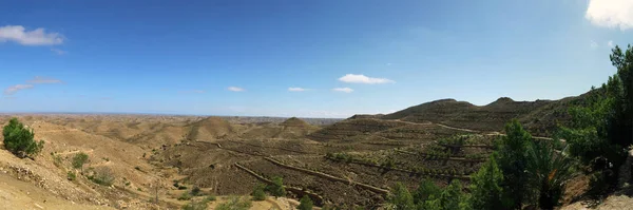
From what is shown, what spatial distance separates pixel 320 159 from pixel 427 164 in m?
17.8

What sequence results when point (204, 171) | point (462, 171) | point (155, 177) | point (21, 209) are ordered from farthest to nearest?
point (204, 171), point (155, 177), point (462, 171), point (21, 209)

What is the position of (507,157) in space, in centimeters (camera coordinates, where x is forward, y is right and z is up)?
(1563, 904, -249)

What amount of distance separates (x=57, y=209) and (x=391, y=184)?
115ft

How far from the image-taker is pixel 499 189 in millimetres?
15070

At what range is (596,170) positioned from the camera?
14.8 meters

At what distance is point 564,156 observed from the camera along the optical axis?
14867 millimetres

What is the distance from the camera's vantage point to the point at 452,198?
22.8 m

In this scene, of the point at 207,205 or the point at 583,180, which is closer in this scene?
the point at 583,180

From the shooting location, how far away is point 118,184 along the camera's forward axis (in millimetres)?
34938

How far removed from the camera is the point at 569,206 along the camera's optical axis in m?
12.8

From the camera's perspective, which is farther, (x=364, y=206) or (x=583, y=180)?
(x=364, y=206)

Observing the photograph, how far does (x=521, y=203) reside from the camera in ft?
50.6

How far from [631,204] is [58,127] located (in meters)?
81.9

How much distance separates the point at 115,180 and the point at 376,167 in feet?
106

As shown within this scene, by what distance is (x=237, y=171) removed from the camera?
55.2 m

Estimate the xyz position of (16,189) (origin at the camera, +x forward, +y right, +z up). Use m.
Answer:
(15.05, -13.64, -3.84)

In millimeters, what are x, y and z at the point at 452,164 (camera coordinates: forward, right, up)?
(43844, 17953, -7824)

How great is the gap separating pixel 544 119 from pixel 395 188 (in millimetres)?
29131

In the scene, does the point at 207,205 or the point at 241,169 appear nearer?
the point at 207,205

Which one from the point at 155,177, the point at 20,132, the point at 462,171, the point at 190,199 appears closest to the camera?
the point at 20,132

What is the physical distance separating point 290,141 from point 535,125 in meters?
48.8

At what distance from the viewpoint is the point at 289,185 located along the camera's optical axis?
47.1 metres
